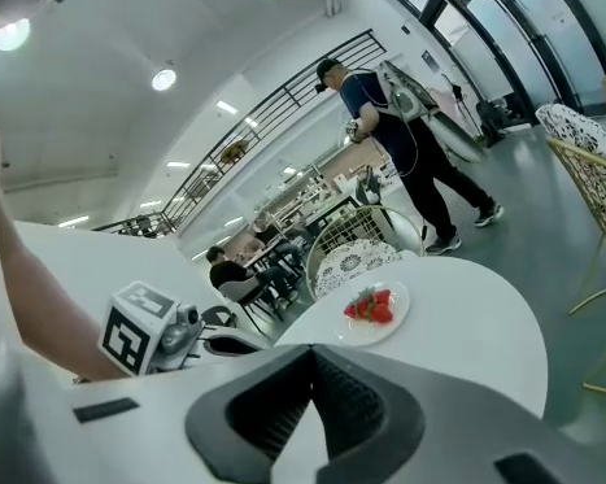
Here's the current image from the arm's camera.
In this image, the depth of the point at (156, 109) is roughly 150.8in.
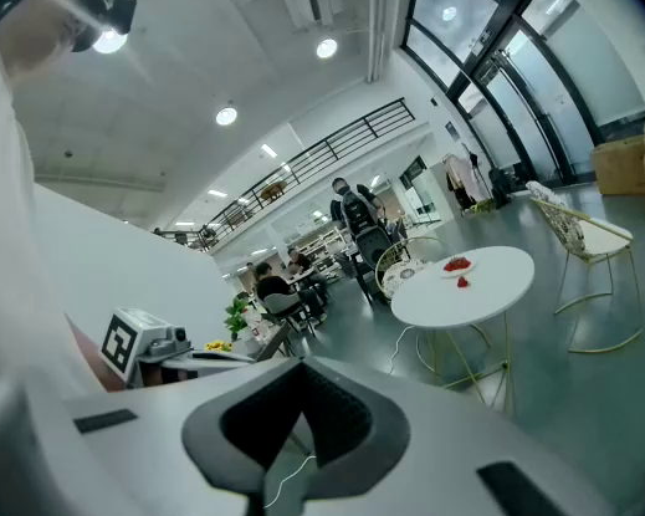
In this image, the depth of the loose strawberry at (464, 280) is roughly 20.2in.
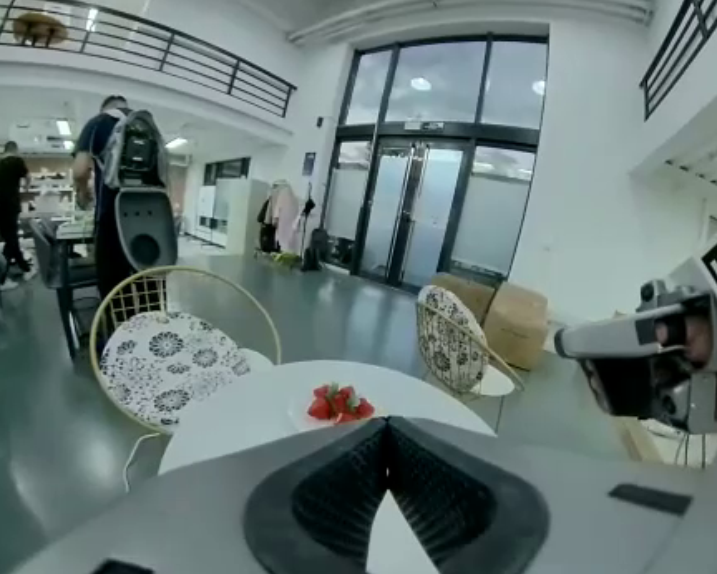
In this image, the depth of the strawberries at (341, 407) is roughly 14.4in.
